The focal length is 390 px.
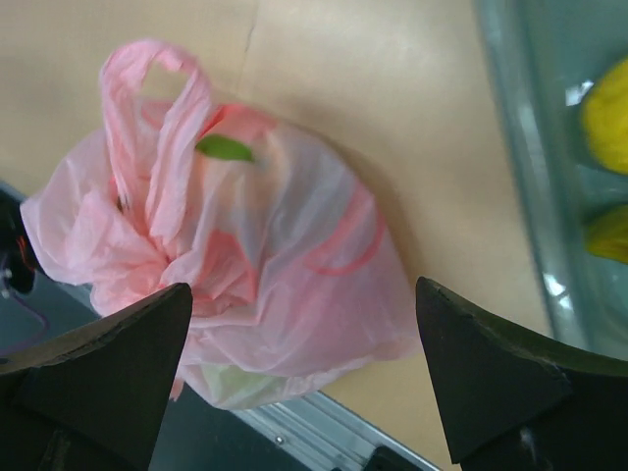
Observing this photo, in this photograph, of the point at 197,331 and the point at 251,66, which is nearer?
the point at 197,331

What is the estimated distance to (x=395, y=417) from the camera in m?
0.33

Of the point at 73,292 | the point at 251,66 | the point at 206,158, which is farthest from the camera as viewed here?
the point at 73,292

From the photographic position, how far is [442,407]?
0.389 ft

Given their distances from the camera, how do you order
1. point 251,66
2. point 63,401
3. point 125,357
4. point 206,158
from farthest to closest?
point 251,66
point 206,158
point 125,357
point 63,401

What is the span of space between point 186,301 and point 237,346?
100 mm

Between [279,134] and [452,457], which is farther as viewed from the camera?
[279,134]

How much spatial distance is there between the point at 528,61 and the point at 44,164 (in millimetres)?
481

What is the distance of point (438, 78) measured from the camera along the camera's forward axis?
0.805ft

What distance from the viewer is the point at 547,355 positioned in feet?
0.24

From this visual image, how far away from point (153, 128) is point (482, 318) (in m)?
0.20

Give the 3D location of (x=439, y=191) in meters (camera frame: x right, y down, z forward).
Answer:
(0.084, -0.032, 0.264)

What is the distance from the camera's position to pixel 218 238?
225mm

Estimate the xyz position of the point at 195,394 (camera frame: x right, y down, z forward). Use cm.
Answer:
(-13.6, 17.7, 43.6)

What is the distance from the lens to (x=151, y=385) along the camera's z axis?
112mm

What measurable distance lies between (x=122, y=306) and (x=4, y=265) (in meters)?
0.39

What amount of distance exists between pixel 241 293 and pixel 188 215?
0.189 ft

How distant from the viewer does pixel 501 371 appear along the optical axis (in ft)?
0.26

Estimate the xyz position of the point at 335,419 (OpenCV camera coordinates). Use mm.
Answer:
(18, 166, 354)

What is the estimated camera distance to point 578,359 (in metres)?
0.07

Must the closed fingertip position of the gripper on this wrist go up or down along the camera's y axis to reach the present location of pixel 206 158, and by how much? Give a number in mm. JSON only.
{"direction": "up", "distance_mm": 63}

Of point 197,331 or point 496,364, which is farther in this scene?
point 197,331

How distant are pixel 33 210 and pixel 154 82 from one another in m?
0.15

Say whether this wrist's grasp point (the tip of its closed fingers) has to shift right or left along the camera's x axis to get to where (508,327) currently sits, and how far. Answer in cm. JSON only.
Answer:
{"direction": "right", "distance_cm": 5.2}

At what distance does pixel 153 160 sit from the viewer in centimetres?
23.0

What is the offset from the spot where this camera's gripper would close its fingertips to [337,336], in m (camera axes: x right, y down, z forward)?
(0.018, 0.039, 0.083)

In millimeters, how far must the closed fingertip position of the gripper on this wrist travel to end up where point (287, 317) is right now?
91
